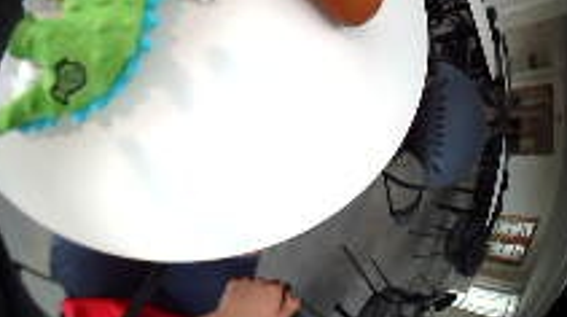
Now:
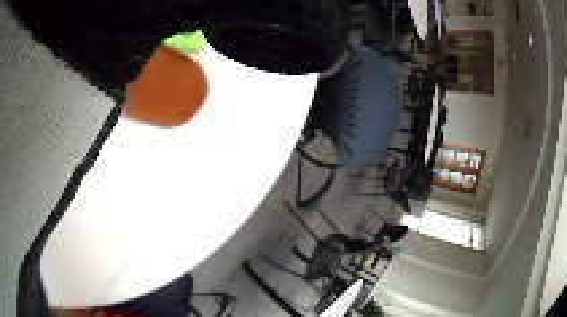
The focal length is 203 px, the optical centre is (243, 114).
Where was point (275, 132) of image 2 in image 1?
[405, 80]
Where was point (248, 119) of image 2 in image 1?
[389, 57]
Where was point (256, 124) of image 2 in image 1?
[394, 65]
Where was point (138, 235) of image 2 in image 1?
[294, 130]
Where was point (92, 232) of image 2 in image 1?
[249, 108]
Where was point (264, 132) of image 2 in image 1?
[399, 76]
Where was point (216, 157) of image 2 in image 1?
[369, 77]
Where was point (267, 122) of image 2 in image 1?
[400, 67]
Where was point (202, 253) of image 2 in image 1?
[340, 191]
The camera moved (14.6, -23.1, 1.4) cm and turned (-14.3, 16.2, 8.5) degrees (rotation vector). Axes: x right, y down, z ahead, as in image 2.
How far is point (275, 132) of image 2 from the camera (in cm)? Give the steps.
Same point in image 1: (405, 80)
Lens distortion: too large to triangulate
Depth ≈ 36.2 cm
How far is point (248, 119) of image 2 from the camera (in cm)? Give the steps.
Same point in image 1: (389, 57)
Lens distortion: too large to triangulate
Depth ≈ 32.6 cm
